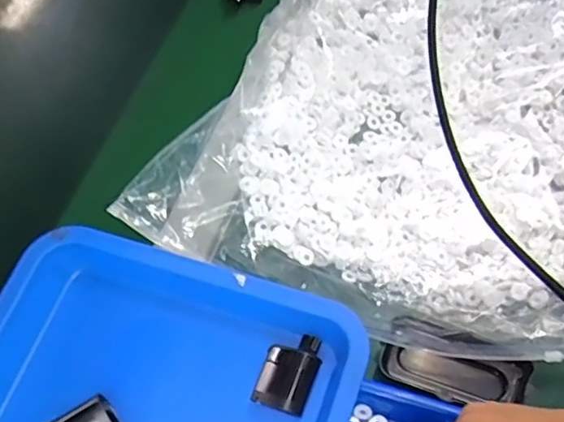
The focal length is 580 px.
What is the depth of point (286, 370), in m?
0.386
